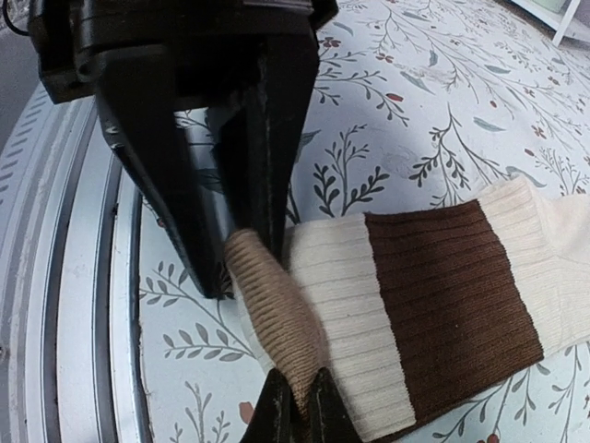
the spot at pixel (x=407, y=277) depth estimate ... 4.5 in
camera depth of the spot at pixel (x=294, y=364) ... 3.3 in
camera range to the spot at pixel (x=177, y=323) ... 4.3 in
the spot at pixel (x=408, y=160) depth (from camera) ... 6.1 in
